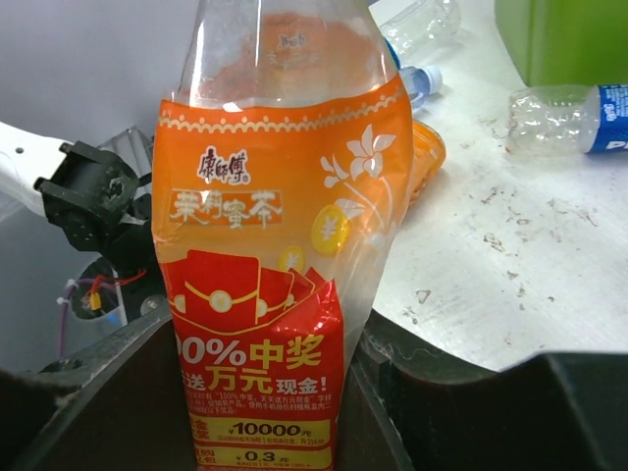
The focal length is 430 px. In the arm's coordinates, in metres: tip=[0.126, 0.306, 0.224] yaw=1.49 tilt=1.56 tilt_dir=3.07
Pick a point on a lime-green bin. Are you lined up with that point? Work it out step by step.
Lime-green bin: at (579, 41)
Spot straight below the gripper: (375, 440)
Offset right in the image ≈ 0.238 m
Offset up in the image ≈ 0.291 m
Image right, in the arm's axes = (cos(yaw), sin(yaw)) = (cos(1.49), sin(1.49)) = (0.081, 0.997)
Image up, in the arm's axes = (-sin(yaw), cos(yaw)) = (-0.997, 0.081)
Move = offset right × image right + offset up × image up = 0.238 × (0.081, 0.997) + 0.291 × (-0.997, 0.081) = (-0.271, 0.261) m
Goal = tip + move = (0.126, 0.306) + (-0.271, 0.261) = (-0.145, 0.567) m
Distance to move = √((-0.271)² + 0.261²) = 0.376 m
Lined up (within 0.02 m)? 0.376 ≥ 0.02, so no
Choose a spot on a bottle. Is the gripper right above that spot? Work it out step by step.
Bottle: at (567, 118)
Spot straight below the gripper: (375, 440)
Offset right in the image ≈ 0.207 m
Offset up in the image ≈ 0.227 m
Image right, in the arm's axes = (cos(yaw), sin(yaw)) = (cos(1.49), sin(1.49)) = (0.081, 0.997)
Image up, in the arm's axes = (-sin(yaw), cos(yaw)) = (-0.997, 0.081)
Move = offset right × image right + offset up × image up = 0.207 × (0.081, 0.997) + 0.227 × (-0.997, 0.081) = (-0.210, 0.225) m
Goal = tip + move = (0.126, 0.306) + (-0.210, 0.225) = (-0.084, 0.531) m
Distance to move = √((-0.210)² + 0.225²) = 0.308 m
Lined up (within 0.02 m)? 0.308 ≥ 0.02, so no
